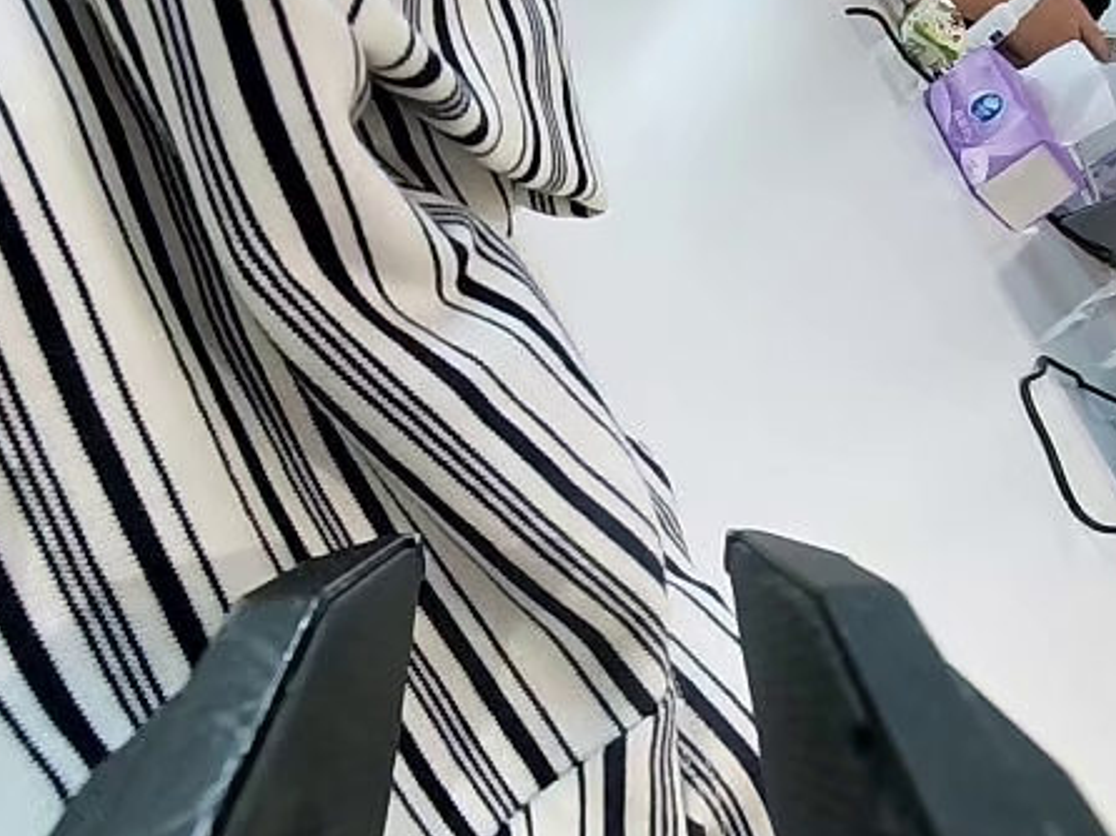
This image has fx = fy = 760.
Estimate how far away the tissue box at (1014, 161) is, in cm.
67.5
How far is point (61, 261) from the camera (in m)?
0.103
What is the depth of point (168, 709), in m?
0.063
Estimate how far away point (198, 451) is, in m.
0.110
